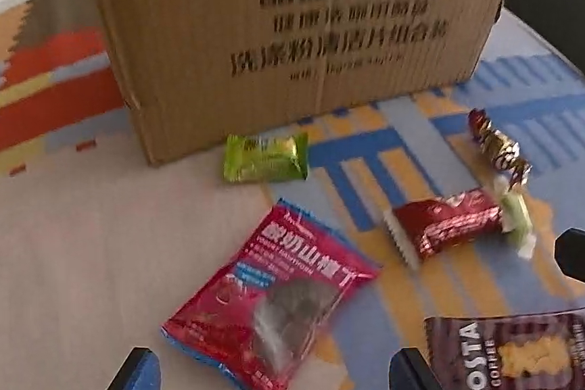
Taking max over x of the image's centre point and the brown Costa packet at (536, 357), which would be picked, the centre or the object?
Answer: the object
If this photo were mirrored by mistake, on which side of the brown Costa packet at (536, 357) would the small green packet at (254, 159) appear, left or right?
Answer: right
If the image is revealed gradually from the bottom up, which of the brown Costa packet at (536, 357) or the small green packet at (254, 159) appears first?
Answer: the brown Costa packet
